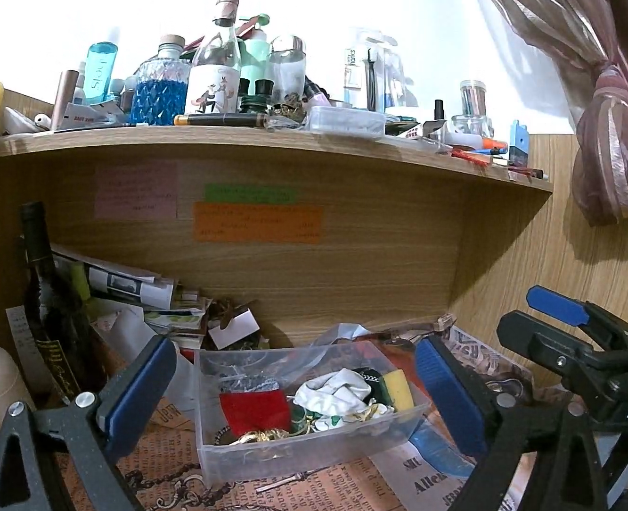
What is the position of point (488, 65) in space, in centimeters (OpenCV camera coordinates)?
(38.9, -40.9, 44.4)

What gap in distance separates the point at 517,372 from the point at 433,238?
31.7 centimetres

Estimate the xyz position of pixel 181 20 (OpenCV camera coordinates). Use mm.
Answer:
(-218, -402, 333)

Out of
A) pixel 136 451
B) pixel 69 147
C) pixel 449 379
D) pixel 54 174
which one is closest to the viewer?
pixel 449 379

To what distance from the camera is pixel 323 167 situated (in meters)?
0.457

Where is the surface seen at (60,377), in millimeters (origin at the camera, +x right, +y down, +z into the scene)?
(-257, 126, 191)

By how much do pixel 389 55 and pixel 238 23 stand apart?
0.251m

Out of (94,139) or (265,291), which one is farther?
(265,291)

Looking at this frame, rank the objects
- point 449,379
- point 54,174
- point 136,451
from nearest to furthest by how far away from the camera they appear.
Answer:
1. point 449,379
2. point 136,451
3. point 54,174

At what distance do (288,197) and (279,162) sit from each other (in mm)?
59

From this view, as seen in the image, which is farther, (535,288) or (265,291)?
(265,291)

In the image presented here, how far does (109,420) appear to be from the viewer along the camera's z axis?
0.053m

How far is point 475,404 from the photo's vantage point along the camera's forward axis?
65 mm

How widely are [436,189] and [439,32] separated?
380mm

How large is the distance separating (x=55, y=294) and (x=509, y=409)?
33.8 centimetres

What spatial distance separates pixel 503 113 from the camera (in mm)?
427

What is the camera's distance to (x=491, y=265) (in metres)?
0.487

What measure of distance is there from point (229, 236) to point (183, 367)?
0.703 ft

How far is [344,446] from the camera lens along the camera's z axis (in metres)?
0.256

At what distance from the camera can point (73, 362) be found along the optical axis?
206mm

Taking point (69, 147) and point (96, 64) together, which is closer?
point (69, 147)

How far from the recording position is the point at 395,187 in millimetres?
502

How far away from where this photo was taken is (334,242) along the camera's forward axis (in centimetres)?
50.0
